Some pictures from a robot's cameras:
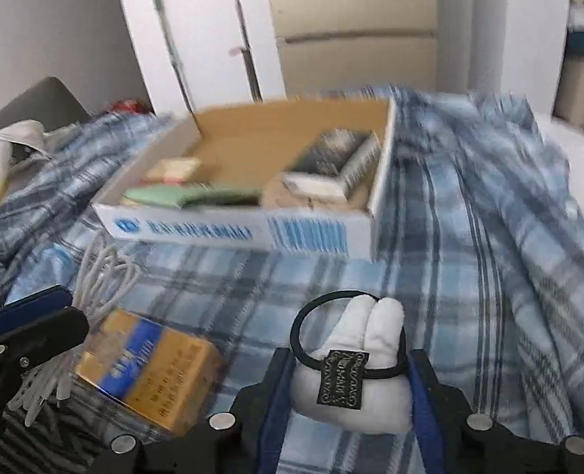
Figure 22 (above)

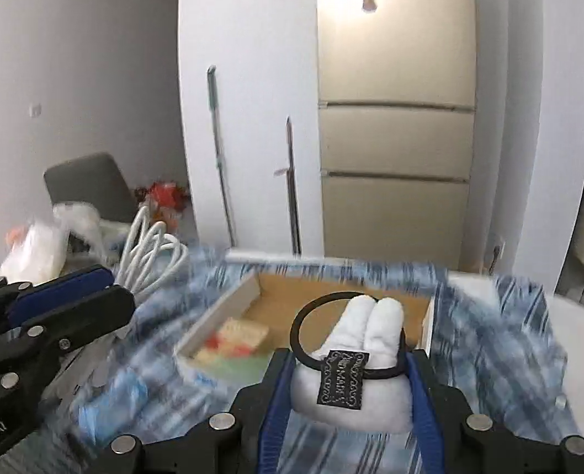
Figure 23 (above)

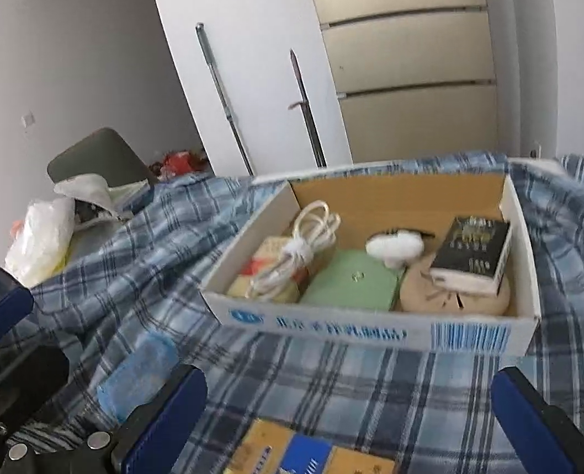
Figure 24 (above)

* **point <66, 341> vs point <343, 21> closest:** Point <66, 341>
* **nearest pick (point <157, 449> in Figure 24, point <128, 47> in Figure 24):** Point <157, 449> in Figure 24
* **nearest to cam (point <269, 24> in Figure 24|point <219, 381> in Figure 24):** Point <219, 381> in Figure 24
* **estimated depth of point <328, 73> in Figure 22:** 41.4 inches
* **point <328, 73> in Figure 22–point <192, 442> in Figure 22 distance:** 45.7 inches
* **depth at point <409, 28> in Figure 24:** 33.4 inches
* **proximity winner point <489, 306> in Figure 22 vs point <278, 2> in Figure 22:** Point <489, 306> in Figure 22
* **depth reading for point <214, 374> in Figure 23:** 11.6 inches
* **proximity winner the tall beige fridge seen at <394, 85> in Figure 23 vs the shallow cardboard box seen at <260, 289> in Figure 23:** The shallow cardboard box
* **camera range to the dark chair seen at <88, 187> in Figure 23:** 40.3 inches
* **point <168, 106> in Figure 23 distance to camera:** 129.5 inches
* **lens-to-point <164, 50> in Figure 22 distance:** 60.2 inches
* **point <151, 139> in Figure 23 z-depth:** 124.8 inches
